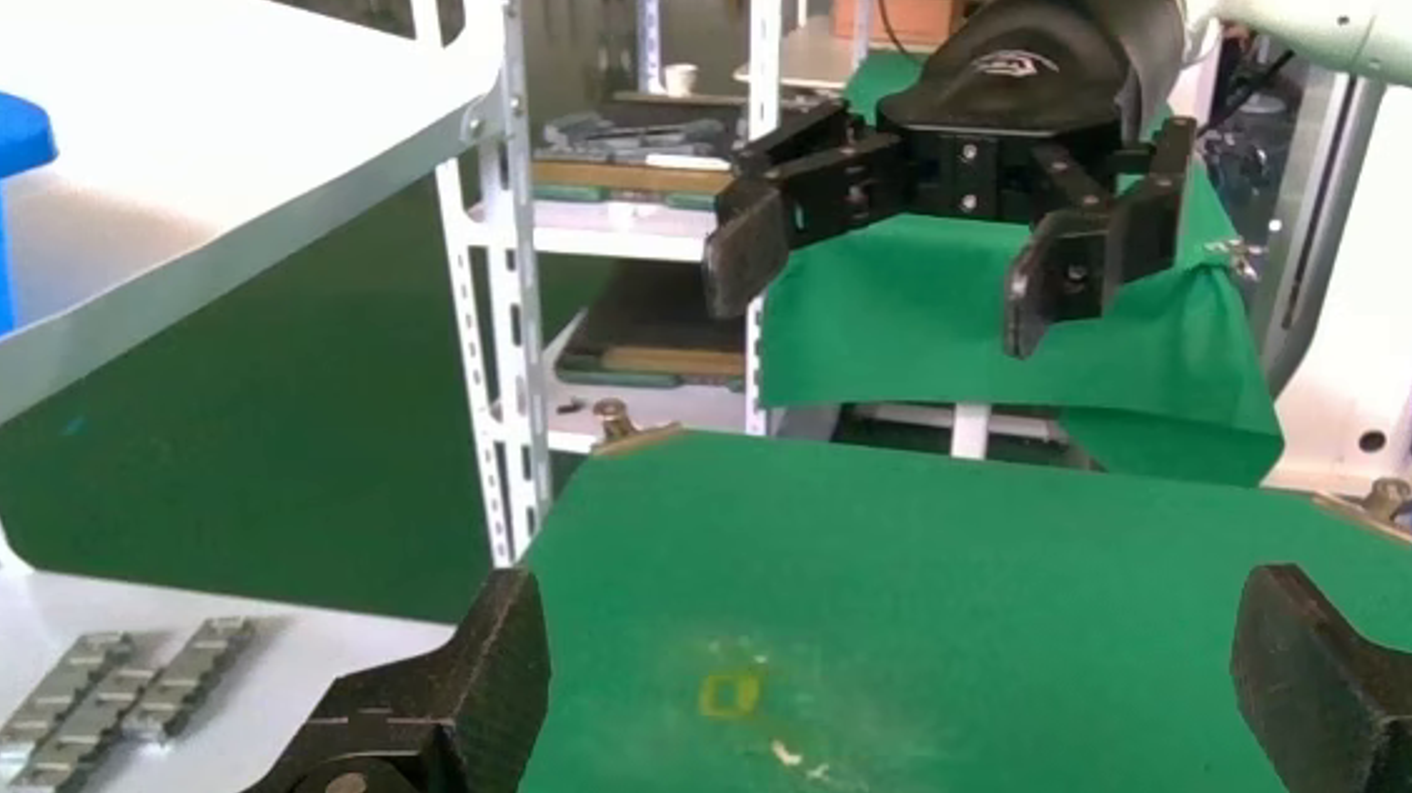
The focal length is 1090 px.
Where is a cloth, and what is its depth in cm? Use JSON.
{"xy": [885, 296], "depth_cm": 135.9}
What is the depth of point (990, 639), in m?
0.639
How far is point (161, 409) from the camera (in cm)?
243.1
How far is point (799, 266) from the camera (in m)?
1.346
